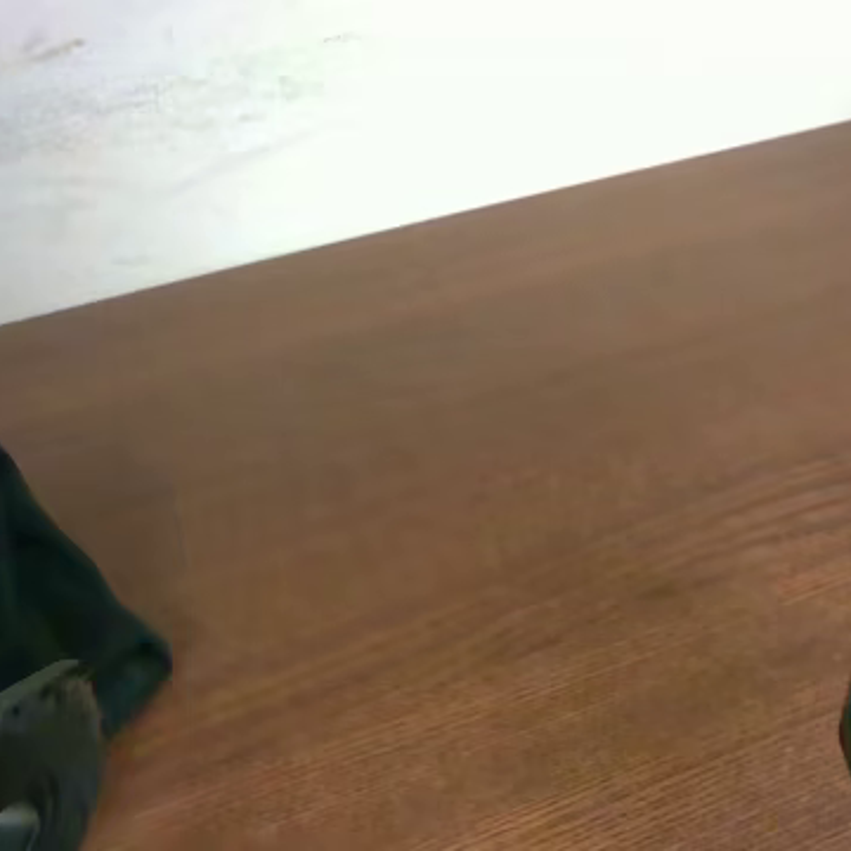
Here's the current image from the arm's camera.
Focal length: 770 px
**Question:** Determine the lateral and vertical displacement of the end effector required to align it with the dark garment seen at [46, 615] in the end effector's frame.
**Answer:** left 0.162 metres and down 0.117 metres

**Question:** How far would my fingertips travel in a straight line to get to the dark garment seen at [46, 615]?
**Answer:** 0.253 metres

